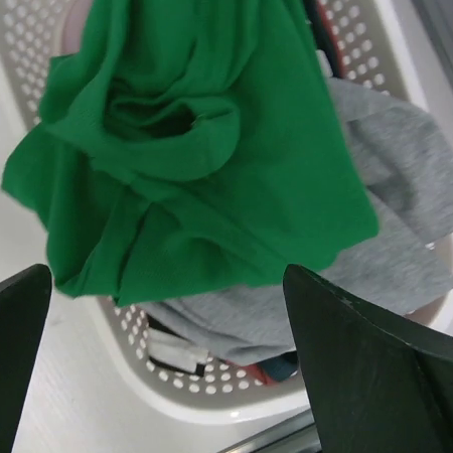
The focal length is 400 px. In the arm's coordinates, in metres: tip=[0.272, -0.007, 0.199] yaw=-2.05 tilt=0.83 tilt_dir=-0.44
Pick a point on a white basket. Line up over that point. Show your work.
White basket: pixel (22, 14)
Where the gripper would land: (172, 252)
Error right in the picture ≈ -0.106 m
Error up in the picture ≈ 0.151 m
Picture right, in the arm's axes = (cos(yaw), sin(yaw)) = (cos(-2.05), sin(-2.05)) = (-0.461, -0.887)
Picture up, in the arm's axes = (-sin(yaw), cos(yaw)) = (0.887, -0.461)
Move = error right × picture right + error up × picture up = -0.106 × (-0.461, -0.887) + 0.151 × (0.887, -0.461) = (0.183, 0.024) m
Goal = tip + move = (0.272, -0.007) + (0.183, 0.024) = (0.455, 0.017) m
Distance to move = √(0.183² + 0.024²) = 0.185 m
Lined up already (within 0.02 m)? 0.185 ≥ 0.02, so no
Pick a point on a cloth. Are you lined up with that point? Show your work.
Cloth: pixel (183, 168)
Where the gripper would land: (172, 252)
Error right in the picture ≈ 0.005 m
Error up in the picture ≈ 0.040 m
Picture right, in the arm's axes = (cos(yaw), sin(yaw)) = (cos(-2.05), sin(-2.05)) = (-0.461, -0.887)
Picture up, in the arm's axes = (-sin(yaw), cos(yaw)) = (0.887, -0.461)
Move = error right × picture right + error up × picture up = 0.005 × (-0.461, -0.887) + 0.040 × (0.887, -0.461) = (0.033, -0.023) m
Goal = tip + move = (0.272, -0.007) + (0.033, -0.023) = (0.305, -0.030) m
Distance to move = √(0.033² + (-0.023)²) = 0.040 m
Lined up (within 0.02 m)? 0.040 ≥ 0.02, so no
